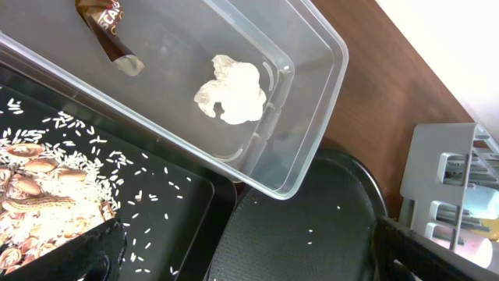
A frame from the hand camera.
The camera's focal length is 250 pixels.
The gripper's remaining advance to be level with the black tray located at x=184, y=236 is 13.8 cm.
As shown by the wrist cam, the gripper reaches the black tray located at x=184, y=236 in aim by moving down.
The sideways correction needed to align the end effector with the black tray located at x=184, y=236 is 7.4 cm to the left.
